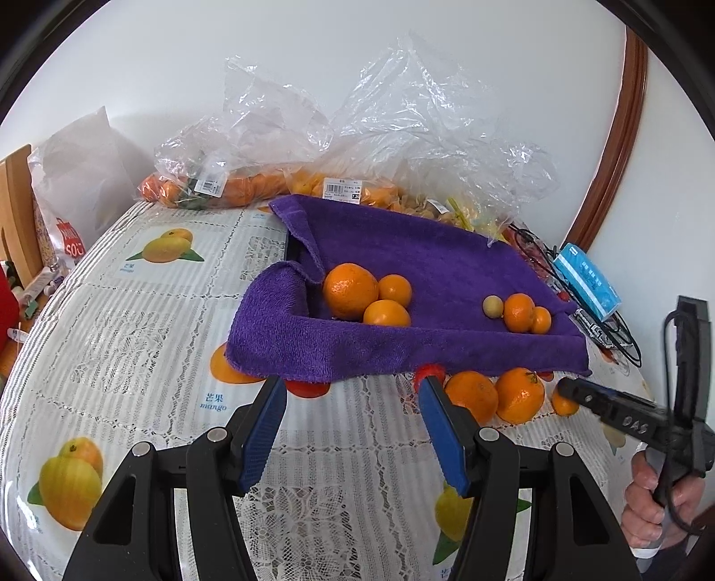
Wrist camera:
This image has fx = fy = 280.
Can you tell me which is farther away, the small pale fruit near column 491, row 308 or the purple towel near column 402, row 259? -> The purple towel
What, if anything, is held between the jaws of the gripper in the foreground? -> Nothing is held.
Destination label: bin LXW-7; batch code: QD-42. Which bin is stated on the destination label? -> The destination label states bin LXW-7.
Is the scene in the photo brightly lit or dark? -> The scene is brightly lit.
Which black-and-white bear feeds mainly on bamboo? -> The giant panda.
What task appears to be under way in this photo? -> Round fruits appear to be being sorted or moved between the table and a cloth-lined tray.
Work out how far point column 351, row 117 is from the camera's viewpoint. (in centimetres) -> 25.5 cm
